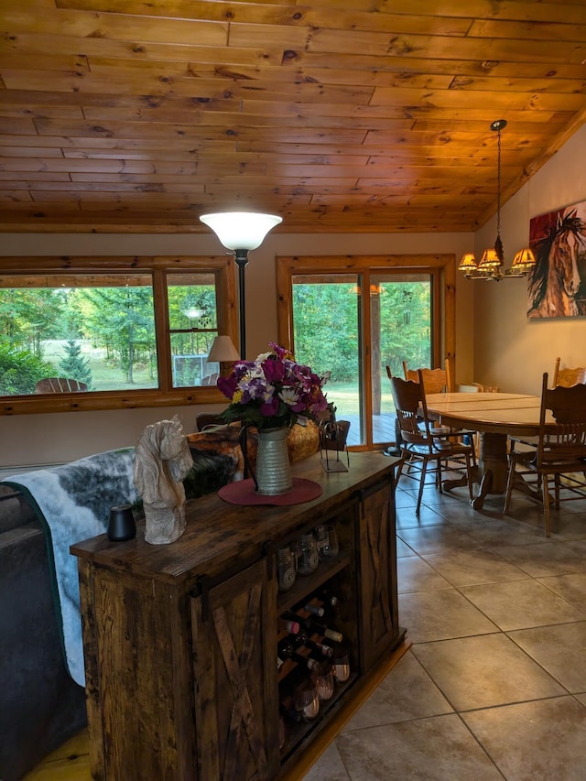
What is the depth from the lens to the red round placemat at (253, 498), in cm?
176.9
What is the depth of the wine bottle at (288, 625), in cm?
182.9
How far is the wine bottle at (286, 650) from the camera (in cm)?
183.8
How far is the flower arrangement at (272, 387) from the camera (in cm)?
168.1
